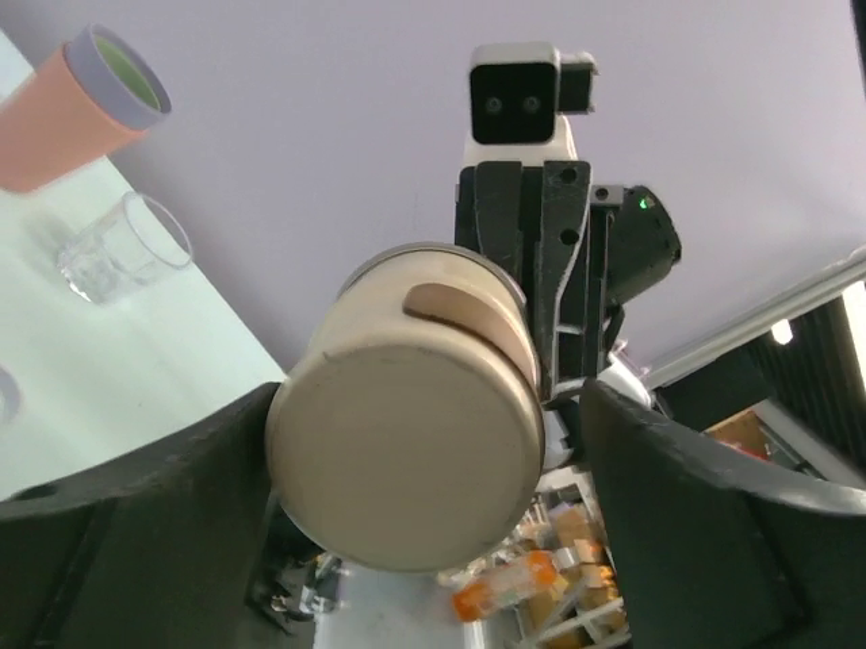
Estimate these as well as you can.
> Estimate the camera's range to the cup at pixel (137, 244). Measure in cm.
48.5 centimeters
